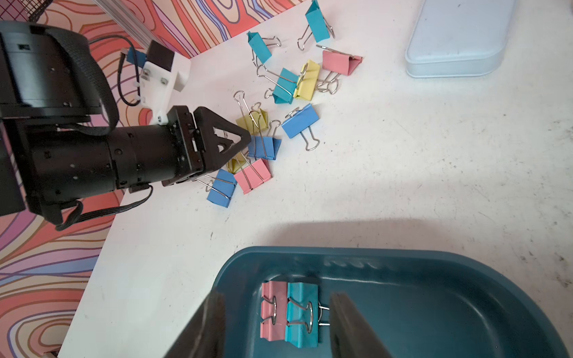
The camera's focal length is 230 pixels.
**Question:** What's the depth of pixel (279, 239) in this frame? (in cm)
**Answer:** 29.7 cm.

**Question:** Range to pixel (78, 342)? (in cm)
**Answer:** 40.9 cm.

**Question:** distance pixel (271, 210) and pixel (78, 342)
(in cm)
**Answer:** 43.8 cm.

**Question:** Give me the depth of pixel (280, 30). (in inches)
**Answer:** 19.4 in.

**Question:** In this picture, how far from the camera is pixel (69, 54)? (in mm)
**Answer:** 172 mm.

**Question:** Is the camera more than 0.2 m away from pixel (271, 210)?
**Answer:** Yes.

